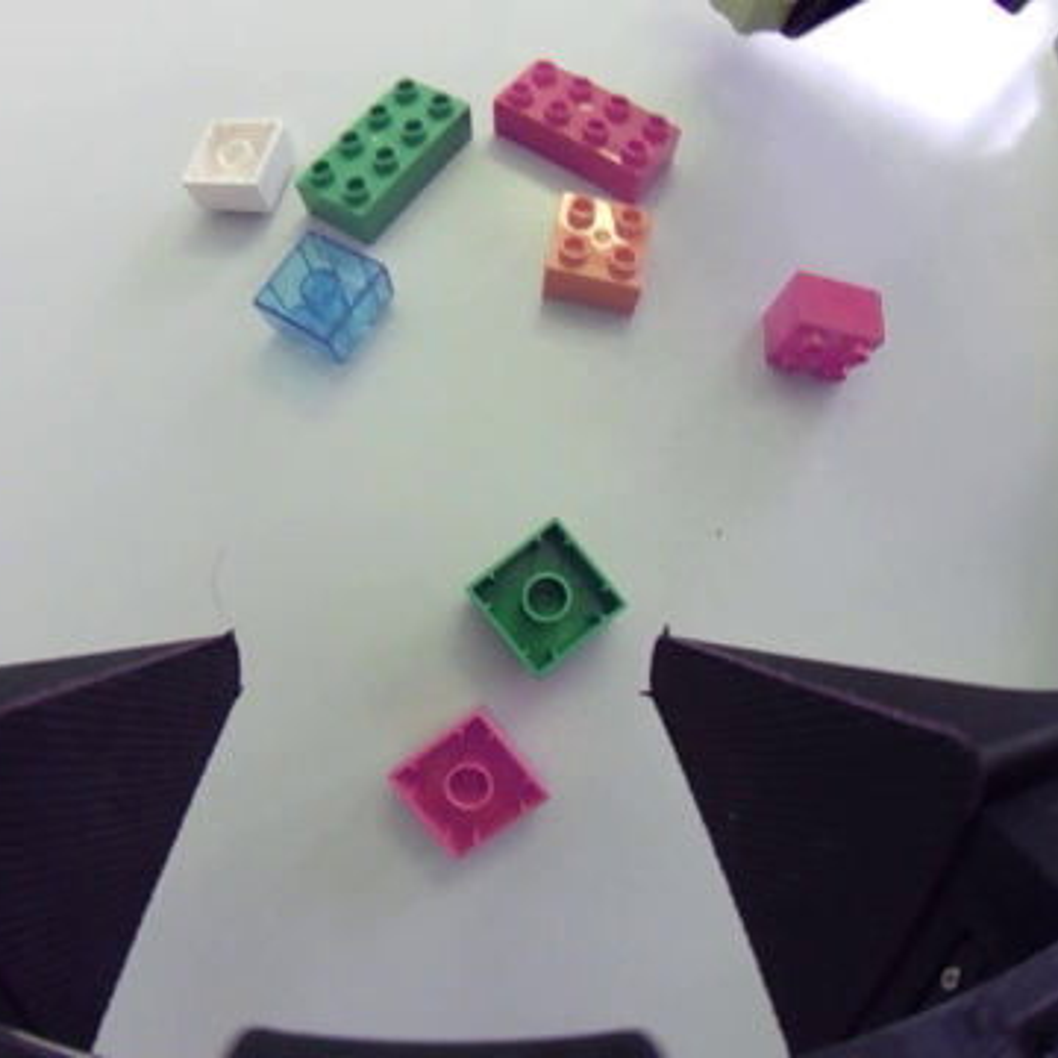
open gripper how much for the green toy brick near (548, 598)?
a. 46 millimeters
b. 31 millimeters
b.

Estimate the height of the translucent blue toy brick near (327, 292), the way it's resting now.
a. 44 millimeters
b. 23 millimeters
b.

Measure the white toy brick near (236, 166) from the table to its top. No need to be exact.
23 millimeters.

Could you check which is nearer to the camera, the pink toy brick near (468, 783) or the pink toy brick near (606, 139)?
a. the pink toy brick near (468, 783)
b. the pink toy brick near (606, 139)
a.

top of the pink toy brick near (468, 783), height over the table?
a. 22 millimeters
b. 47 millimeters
a.

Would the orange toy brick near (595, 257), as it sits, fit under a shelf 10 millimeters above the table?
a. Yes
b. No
b.

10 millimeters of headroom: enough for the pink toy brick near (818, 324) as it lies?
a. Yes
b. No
b.

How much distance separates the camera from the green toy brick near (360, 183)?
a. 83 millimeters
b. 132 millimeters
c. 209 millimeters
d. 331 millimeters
c.

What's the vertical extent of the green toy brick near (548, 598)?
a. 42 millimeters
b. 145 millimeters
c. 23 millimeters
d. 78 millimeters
c.

